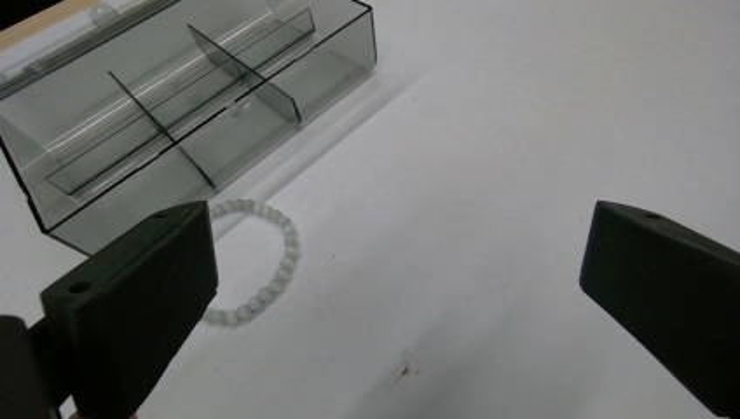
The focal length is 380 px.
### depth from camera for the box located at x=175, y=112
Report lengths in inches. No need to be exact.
9 inches

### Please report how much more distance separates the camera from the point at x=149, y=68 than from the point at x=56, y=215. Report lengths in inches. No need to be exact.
4 inches

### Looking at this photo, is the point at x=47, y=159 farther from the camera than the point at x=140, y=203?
yes

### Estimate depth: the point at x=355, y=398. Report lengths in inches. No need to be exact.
6 inches

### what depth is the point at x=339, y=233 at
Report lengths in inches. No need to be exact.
7 inches

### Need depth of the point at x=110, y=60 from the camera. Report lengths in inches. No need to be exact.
9 inches

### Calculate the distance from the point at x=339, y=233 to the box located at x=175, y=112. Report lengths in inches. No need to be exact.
5 inches

